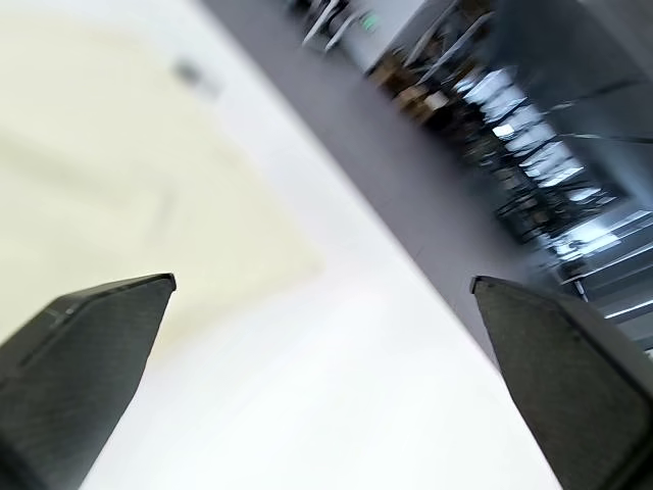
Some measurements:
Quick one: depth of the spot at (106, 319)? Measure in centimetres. 6.7 centimetres.
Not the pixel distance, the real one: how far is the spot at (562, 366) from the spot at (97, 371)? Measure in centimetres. 9.5 centimetres.
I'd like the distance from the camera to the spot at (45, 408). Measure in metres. 0.050 metres.
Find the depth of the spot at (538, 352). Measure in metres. 0.069 metres.
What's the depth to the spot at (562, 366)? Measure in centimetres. 6.1 centimetres.
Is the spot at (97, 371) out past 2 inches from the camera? Yes.
